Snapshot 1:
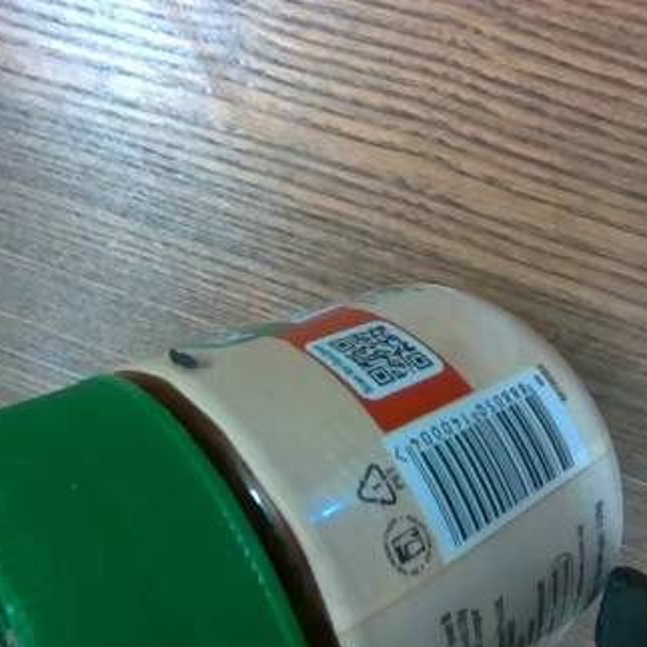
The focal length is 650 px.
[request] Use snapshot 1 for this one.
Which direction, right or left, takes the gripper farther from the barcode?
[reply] left
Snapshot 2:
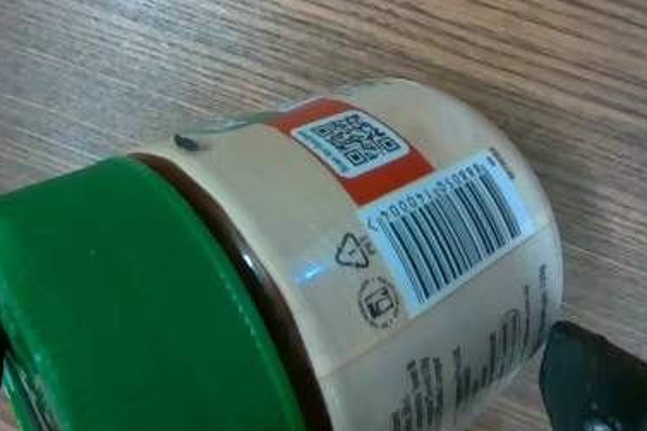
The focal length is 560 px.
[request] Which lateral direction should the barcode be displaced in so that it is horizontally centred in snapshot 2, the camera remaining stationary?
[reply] left
